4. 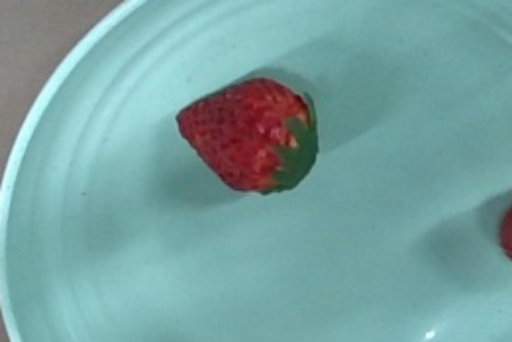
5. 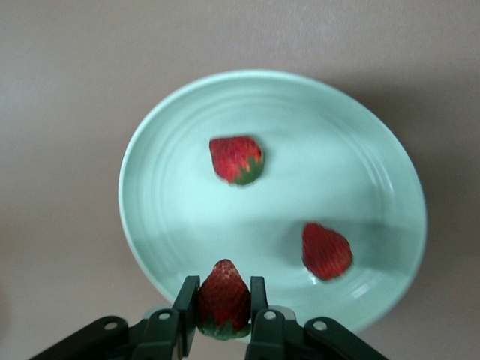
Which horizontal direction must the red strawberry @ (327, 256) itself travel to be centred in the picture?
left

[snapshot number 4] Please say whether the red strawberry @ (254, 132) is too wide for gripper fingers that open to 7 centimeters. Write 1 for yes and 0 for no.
0

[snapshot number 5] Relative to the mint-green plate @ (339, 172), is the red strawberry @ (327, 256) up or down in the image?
down

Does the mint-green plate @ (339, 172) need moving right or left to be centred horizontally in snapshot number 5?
left

